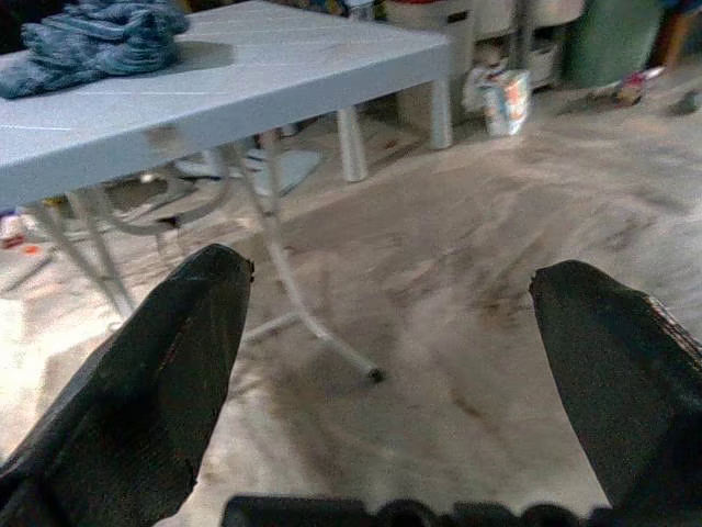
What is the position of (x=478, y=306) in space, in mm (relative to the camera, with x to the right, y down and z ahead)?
(339, 125, 1182)

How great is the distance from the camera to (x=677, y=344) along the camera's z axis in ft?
0.22

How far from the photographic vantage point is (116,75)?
0.62 metres

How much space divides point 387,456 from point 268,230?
1.779 ft

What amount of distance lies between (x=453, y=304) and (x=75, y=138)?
3.164 feet

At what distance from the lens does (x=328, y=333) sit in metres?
1.08

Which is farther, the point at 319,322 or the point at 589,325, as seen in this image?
the point at 319,322

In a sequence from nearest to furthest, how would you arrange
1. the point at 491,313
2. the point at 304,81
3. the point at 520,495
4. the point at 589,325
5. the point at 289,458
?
the point at 589,325 → the point at 304,81 → the point at 520,495 → the point at 289,458 → the point at 491,313

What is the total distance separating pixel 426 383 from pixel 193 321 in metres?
1.00

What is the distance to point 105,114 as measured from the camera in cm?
49.7

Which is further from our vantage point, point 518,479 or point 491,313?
point 491,313

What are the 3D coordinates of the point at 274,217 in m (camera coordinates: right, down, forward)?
(-0.172, -0.094, 1.015)

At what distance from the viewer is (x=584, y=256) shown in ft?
4.26

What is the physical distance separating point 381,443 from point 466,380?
24.2cm

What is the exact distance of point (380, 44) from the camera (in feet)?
1.96

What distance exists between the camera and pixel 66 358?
128.1 centimetres

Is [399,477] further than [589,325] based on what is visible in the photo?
Yes

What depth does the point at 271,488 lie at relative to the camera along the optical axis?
0.89 m

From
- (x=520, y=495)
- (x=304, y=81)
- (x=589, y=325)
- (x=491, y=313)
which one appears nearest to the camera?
(x=589, y=325)

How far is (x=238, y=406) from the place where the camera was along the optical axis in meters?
1.05

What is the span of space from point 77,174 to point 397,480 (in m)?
0.76

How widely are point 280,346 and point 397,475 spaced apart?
45.1cm

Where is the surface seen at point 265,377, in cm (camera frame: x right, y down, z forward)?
(-20.9, 29.0, 110.2)
